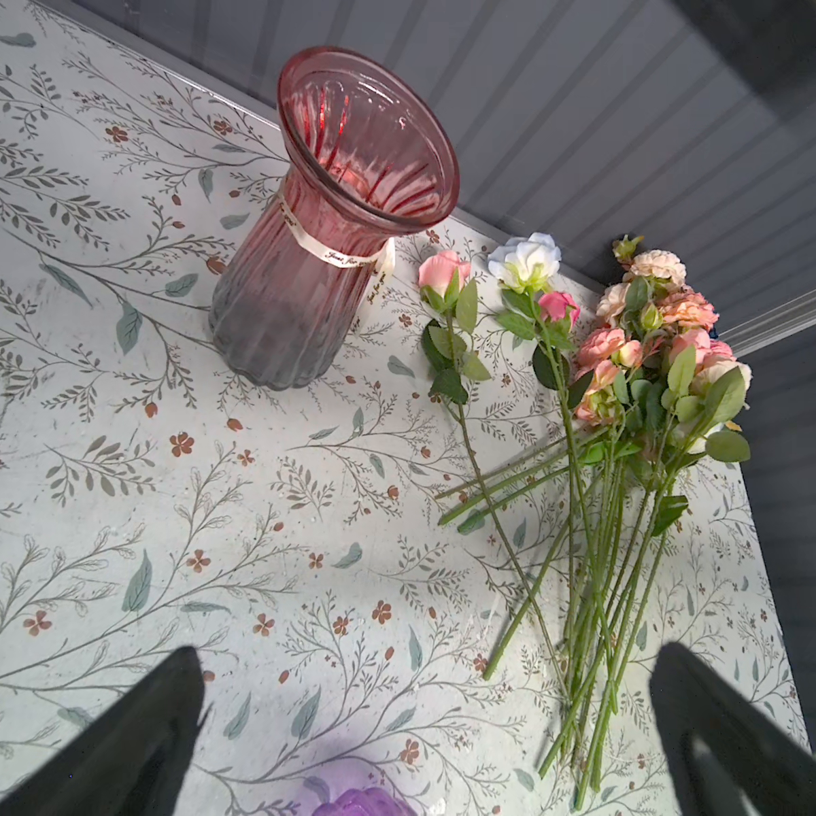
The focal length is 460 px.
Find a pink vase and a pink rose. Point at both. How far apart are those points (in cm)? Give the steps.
Pink vase: at (370, 185), depth ≈ 27.9 cm
Pink rose: at (438, 270), depth ≈ 48.3 cm
Difference across the image ≈ 4.7 cm
Depth difference = 48.3 - 27.9 = 20.4 cm
Total distance = √(difference across the image² + depth difference²) = √(4.7² + 20.4²) = 20.9 cm
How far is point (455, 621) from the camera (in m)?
0.405
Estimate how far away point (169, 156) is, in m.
0.403
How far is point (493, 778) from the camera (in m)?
0.378
